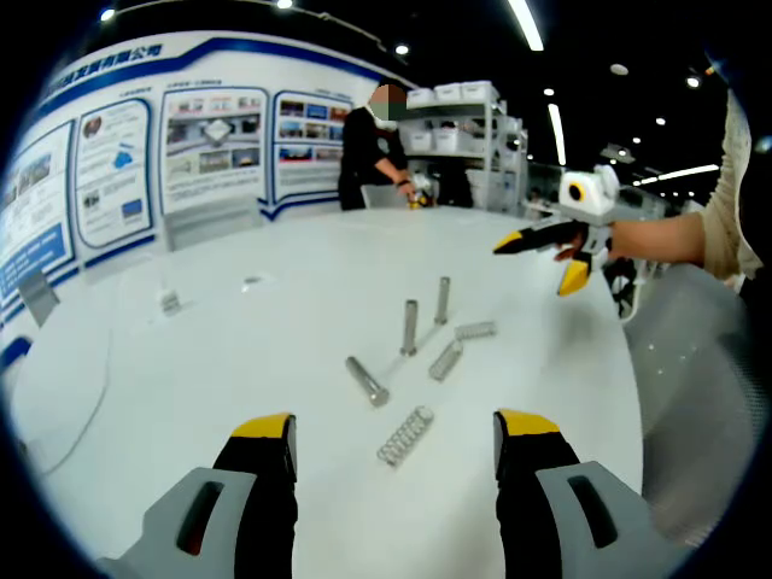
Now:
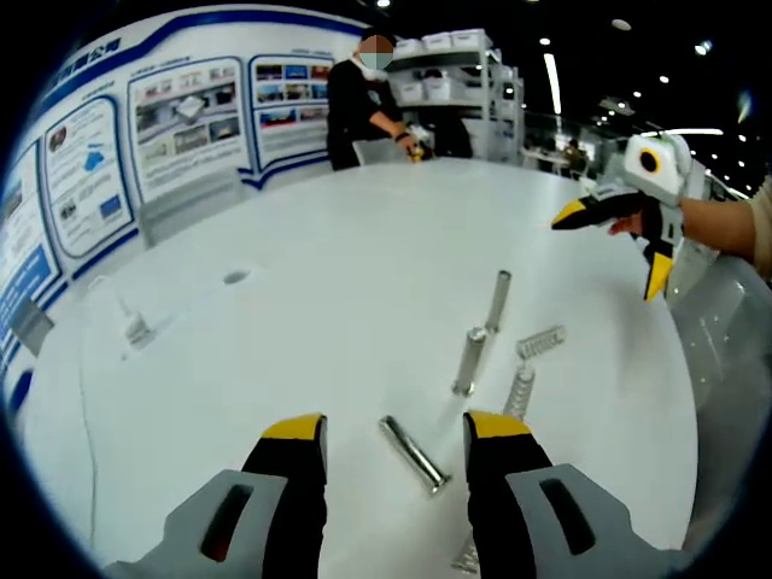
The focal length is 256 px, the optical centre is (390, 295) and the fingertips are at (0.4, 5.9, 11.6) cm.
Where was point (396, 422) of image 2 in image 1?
[356, 360]
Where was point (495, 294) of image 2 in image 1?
[439, 295]
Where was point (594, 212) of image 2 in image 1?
[530, 240]
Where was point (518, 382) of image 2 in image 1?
[448, 352]
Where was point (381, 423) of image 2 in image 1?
[347, 361]
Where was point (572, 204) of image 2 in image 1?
[512, 234]
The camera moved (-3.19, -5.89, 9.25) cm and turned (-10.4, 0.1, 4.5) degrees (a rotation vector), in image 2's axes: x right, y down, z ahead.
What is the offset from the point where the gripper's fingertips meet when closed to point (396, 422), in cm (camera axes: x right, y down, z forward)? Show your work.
Match in image 1: (356, 360)
Lens distortion: too large to triangulate
Estimated depth ~ 14.8 cm
Right of the camera ~ 0.4 cm
Down from the camera ~ 8.1 cm
From the fingertips = (right, down, depth) - fingertips = (0.4, 8.1, 14.8) - (0.4, 5.9, 11.6) = (0.0, 2.2, 3.2) cm
Would closing now pinch that exact spot? no
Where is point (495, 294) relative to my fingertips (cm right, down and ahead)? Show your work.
Match in image 1: (439, 295)
Lens distortion: too large to triangulate
Estimated depth ~ 19.9 cm
Right of the camera ~ 8.6 cm
Down from the camera ~ 0.0 cm
From the fingertips = (right, down, depth) - fingertips = (8.6, 0.0, 19.9) - (0.4, 5.9, 11.6) = (8.2, -5.9, 8.3) cm
Would closing now pinch that exact spot? no
